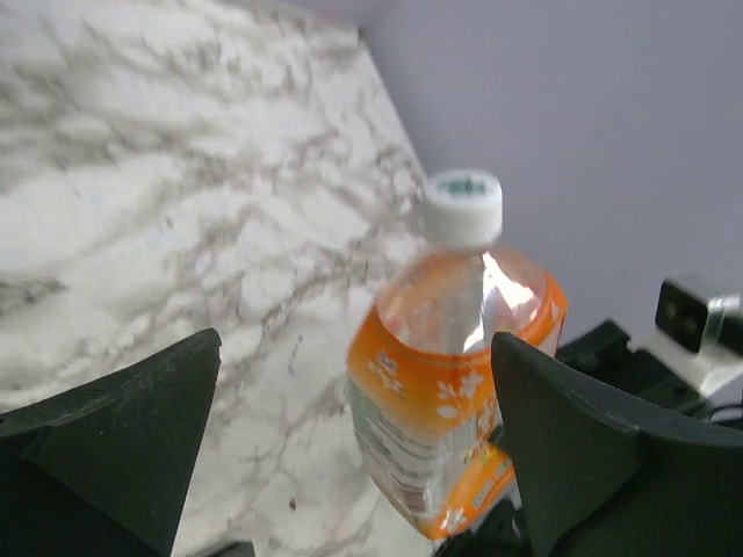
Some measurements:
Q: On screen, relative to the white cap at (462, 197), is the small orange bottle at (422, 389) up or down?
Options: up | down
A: down
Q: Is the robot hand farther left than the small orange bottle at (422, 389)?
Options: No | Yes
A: Yes
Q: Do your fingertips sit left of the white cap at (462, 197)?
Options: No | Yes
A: Yes
